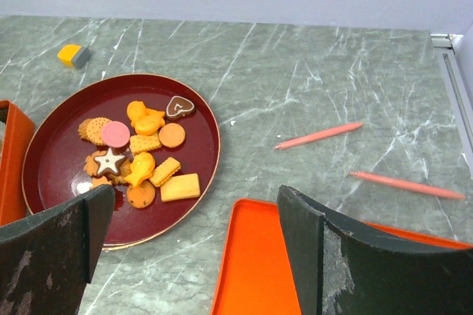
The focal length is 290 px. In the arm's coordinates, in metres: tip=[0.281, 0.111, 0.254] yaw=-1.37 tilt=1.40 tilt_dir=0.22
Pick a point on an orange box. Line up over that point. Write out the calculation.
Orange box: at (10, 207)
Spot straight below the gripper: (222, 267)
Offset right in the picture ≈ -0.286 m
Offset up in the picture ≈ 0.077 m
Picture right, in the arm's axes = (cos(yaw), sin(yaw)) = (cos(-1.37), sin(-1.37)) = (0.199, -0.980)
Picture up, in the arm's axes = (-sin(yaw), cos(yaw)) = (0.980, 0.199)
Move = offset right * picture right + offset up * picture up = -0.286 * (0.199, -0.980) + 0.077 * (0.980, 0.199) = (0.019, 0.296) m
New position = tip + move = (0.281, 0.111) + (0.019, 0.296) = (0.300, 0.407) m
Distance to move = sqrt(0.019^2 + 0.296^2) = 0.297 m
Lined up before the move (within 0.02 m)? 0.297 >= 0.02, so no
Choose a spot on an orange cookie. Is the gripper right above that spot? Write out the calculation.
Orange cookie: at (140, 193)
Spot straight below the gripper: (222, 267)
Offset right in the picture ≈ -0.112 m
Offset up in the picture ≈ 0.099 m
Picture right, in the arm's axes = (cos(yaw), sin(yaw)) = (cos(-1.37), sin(-1.37)) = (0.199, -0.980)
Picture up, in the arm's axes = (-sin(yaw), cos(yaw)) = (0.980, 0.199)
Move = offset right * picture right + offset up * picture up = -0.112 * (0.199, -0.980) + 0.099 * (0.980, 0.199) = (0.075, 0.129) m
New position = tip + move = (0.281, 0.111) + (0.075, 0.129) = (0.356, 0.240) m
Distance to move = sqrt(0.075^2 + 0.129^2) = 0.149 m
Lined up (within 0.02 m)? 0.149 >= 0.02, so no
